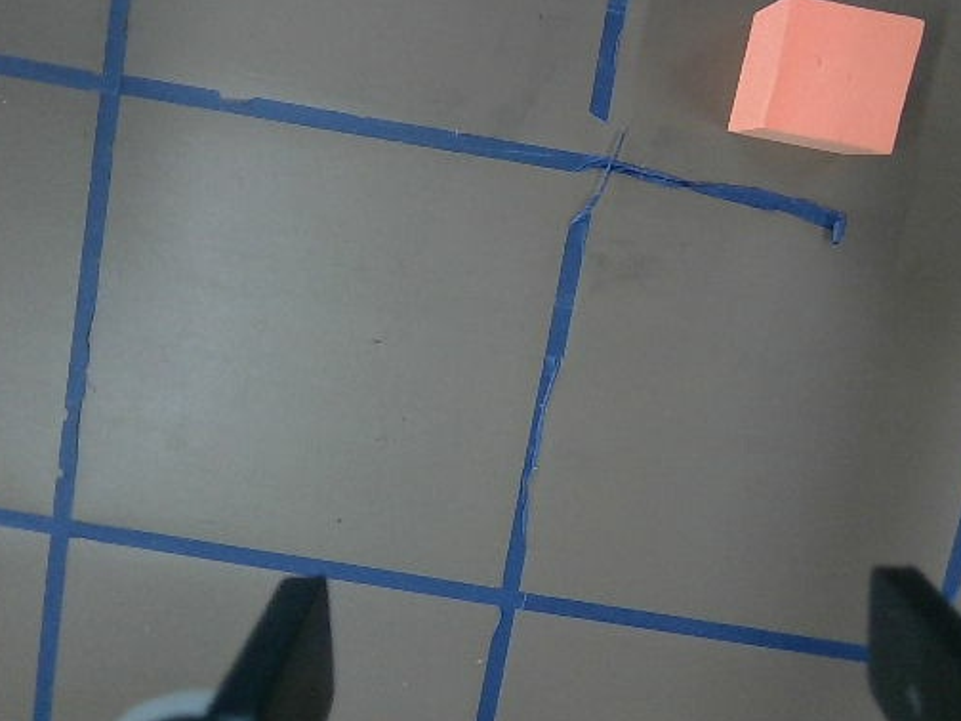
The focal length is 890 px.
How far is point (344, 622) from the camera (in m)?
0.485
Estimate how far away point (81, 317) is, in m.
0.460
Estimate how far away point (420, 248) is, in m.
0.457
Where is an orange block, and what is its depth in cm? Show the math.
Position in the image: (826, 69)
Edge pixels: (743, 58), (906, 91)
Size in the image = sqrt((906 - 743)^2 + (91 - 58)^2) = 166 px
Actual size: about 7.7 cm
Depth = focal length * actual size / size in the image = 890 * 7.7 / 166 = 41.3 cm
